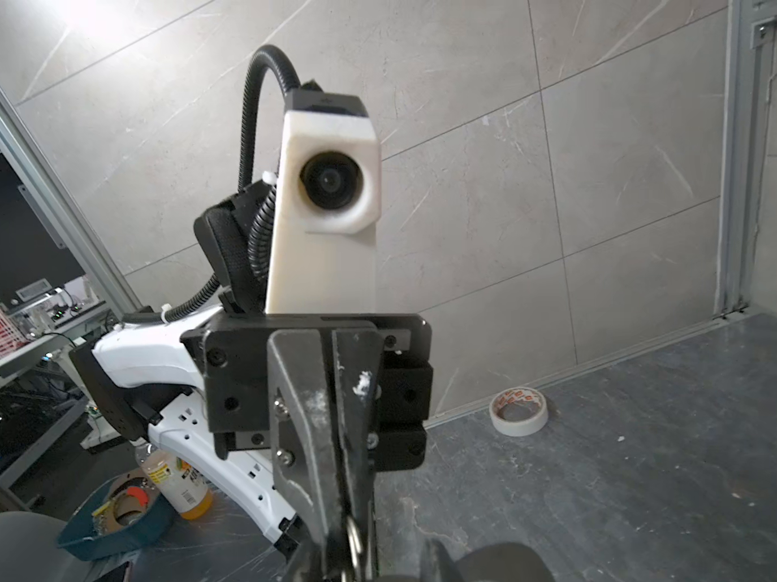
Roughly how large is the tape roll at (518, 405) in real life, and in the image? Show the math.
Physical size ≈ 9.2 cm
Edge pixels: (490, 416), (547, 407)
Apparent size = √((547 - 490)² + (416 - 407)²) = 58 px
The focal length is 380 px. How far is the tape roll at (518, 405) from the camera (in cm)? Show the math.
Distance = focal length · physical size / apparent size = 380 · 9.2 / 58 = 60.3 cm
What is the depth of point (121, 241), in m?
0.634
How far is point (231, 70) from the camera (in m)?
0.544
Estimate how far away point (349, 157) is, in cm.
12.4
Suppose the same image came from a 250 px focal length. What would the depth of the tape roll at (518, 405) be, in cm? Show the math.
Distance = focal length · physical size / apparent size = 250 · 9.2 / 58 = 39.7 cm
